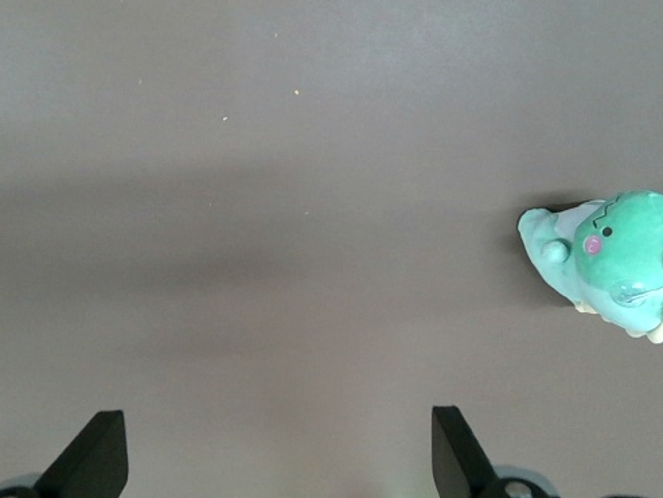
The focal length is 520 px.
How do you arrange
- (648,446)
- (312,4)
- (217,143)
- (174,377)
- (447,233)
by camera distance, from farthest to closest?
(648,446) → (174,377) → (447,233) → (217,143) → (312,4)

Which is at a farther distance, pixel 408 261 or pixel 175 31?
pixel 408 261

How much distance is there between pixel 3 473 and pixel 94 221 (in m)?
0.382

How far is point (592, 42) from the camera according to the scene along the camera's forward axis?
546mm

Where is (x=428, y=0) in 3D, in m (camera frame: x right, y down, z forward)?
(0.100, -0.257, 0.530)

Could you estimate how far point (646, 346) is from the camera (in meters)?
0.650

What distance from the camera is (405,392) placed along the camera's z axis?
66.2 centimetres

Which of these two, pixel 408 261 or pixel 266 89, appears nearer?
pixel 266 89

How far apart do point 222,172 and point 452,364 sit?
0.361 metres

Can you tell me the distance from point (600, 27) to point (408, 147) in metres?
0.233

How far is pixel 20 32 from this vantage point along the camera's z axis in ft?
1.728

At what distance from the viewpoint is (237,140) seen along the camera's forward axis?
1.859 ft

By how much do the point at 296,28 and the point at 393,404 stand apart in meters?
0.460

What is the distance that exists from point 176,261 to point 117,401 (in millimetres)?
207

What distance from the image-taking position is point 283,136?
0.567 m

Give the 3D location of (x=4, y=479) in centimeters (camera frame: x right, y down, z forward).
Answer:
(-43.8, 30.9, 68.8)

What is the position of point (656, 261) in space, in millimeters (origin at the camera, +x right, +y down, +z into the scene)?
(263, 10, 428)

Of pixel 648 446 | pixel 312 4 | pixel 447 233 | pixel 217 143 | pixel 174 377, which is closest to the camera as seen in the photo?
pixel 312 4

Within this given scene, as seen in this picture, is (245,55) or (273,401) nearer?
(245,55)

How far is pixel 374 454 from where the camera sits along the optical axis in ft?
2.255

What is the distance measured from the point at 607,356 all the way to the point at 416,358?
23.5 centimetres

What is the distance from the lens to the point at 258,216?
592 mm

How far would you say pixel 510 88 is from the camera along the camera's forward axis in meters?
0.558
